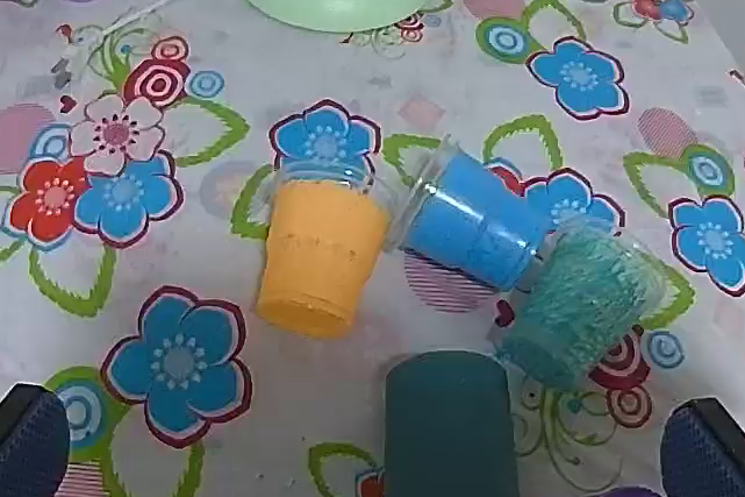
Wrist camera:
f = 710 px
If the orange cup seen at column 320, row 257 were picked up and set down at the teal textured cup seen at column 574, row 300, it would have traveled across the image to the right.
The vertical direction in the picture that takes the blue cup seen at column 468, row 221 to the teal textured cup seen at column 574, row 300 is down.
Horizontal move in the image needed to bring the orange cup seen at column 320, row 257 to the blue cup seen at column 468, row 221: right.
